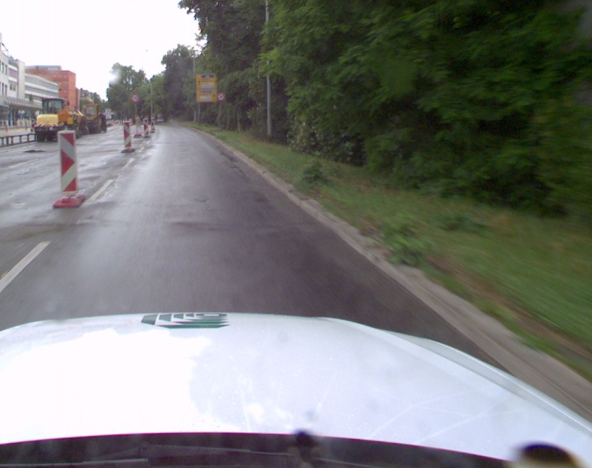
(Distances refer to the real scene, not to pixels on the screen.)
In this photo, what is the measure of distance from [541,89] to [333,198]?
4.57 meters

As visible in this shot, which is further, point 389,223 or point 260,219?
point 260,219

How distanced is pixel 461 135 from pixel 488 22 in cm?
387

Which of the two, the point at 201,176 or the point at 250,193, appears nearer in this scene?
the point at 250,193

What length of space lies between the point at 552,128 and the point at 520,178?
2220mm

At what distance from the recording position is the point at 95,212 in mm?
7741

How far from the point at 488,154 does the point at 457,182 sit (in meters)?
0.79

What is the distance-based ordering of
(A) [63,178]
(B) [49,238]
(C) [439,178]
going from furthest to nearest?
(C) [439,178] → (A) [63,178] → (B) [49,238]

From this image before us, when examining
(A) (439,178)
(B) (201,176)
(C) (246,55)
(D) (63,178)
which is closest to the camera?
(D) (63,178)

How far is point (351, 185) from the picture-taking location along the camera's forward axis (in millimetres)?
10463

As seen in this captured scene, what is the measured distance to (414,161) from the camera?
36.4ft

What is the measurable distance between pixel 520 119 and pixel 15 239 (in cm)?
919

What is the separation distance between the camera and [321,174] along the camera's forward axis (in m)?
10.3

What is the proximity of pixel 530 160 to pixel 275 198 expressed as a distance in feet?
13.6

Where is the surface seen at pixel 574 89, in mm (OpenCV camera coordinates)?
(4653, -2527, 10027)

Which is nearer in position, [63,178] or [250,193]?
[63,178]

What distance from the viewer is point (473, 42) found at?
10186 mm

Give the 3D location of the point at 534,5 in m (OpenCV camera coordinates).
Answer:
(4.50, -4.37, 10.69)

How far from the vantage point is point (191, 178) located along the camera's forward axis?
38.6 ft

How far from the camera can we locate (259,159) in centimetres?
1457

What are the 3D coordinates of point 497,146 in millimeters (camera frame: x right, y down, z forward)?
(3682, -1717, 10963)

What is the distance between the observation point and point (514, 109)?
10.9 meters

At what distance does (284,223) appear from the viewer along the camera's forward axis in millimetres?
7282
